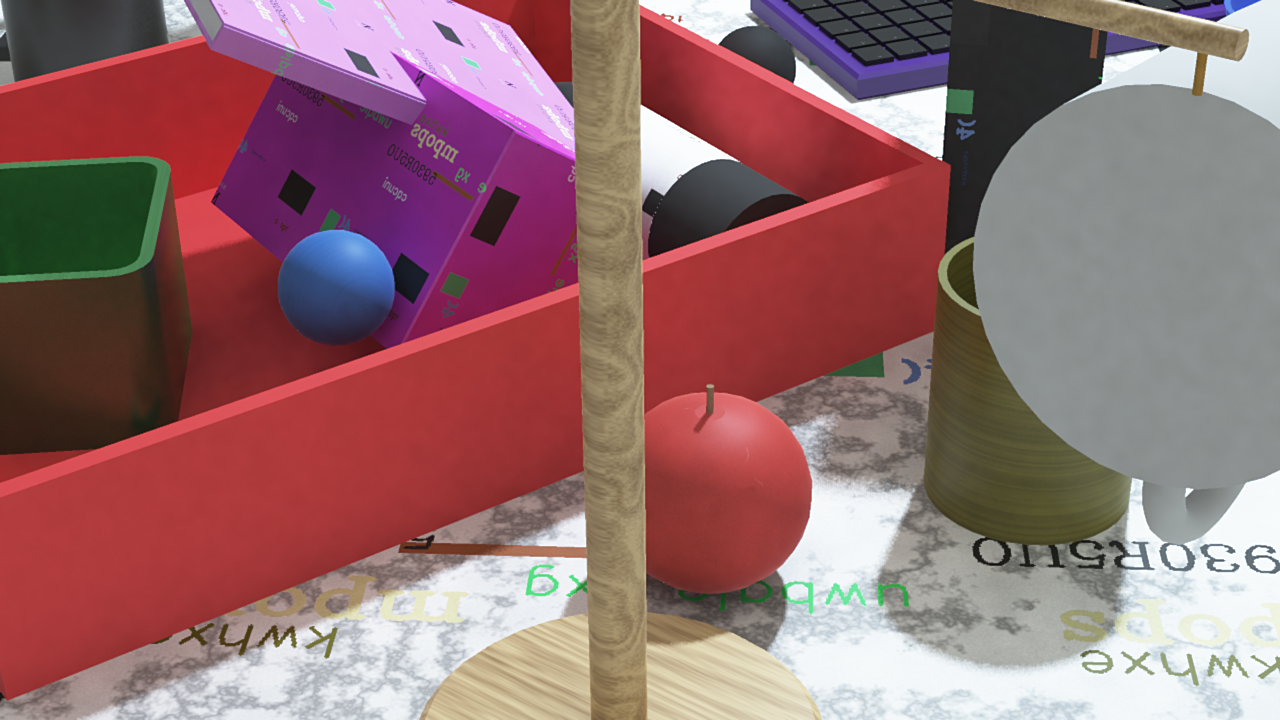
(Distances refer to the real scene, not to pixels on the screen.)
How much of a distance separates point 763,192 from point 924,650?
0.224m

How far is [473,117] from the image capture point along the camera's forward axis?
31.42 inches

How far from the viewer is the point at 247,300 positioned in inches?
35.65

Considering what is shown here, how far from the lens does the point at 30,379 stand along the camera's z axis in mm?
790

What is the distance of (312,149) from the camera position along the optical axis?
0.862 meters

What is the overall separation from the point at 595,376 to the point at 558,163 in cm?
23.5

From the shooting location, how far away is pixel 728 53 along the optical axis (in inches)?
37.18

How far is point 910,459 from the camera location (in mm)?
802

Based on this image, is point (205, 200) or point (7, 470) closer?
point (7, 470)

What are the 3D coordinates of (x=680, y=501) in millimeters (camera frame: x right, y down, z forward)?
(13, 46, 696)

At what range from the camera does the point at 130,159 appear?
2.806 feet

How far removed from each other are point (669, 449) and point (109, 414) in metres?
0.231

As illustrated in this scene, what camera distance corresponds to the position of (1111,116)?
0.454m

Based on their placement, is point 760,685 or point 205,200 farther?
point 205,200

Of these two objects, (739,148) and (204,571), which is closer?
(204,571)

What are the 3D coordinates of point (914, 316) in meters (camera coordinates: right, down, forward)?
(0.112, -0.018, 0.872)

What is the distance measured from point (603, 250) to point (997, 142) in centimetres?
34.3
